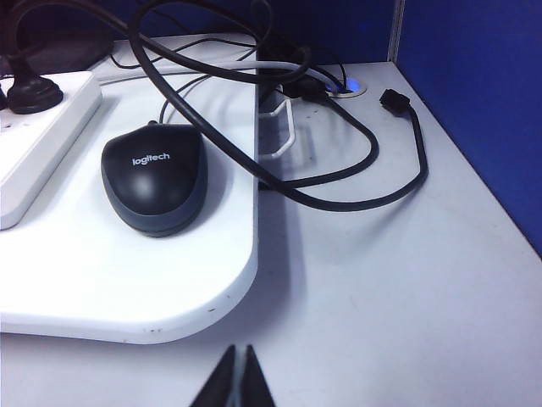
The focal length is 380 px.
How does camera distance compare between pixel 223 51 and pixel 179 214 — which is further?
pixel 223 51

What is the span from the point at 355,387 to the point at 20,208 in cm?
22.1

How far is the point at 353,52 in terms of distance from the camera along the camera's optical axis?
1.853ft

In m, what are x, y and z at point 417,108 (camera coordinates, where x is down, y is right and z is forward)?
(-0.111, 0.167, 0.458)

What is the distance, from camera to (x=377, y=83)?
20.42 inches

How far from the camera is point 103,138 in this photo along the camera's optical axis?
0.307m

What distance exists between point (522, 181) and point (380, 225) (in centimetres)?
10.6

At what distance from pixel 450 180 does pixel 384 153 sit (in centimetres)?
6.9

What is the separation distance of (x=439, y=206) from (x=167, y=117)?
0.240m

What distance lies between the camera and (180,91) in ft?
1.243

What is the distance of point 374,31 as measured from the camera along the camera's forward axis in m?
0.548

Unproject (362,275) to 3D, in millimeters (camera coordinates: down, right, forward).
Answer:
(49, 58, 261)

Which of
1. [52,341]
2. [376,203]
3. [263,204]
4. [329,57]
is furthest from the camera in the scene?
[329,57]

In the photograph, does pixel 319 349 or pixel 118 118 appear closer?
pixel 319 349

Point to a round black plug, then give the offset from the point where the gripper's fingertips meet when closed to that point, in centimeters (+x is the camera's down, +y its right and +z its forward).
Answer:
[32, 93], offset (-11.7, -16.9, 18.7)

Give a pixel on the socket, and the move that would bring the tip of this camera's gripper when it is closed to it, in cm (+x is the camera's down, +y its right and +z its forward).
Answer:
[38,136], offset (-8.1, -14.8, 16.0)

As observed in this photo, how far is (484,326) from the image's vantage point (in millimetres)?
226

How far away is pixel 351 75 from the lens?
0.544 m

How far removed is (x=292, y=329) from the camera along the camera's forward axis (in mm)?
232
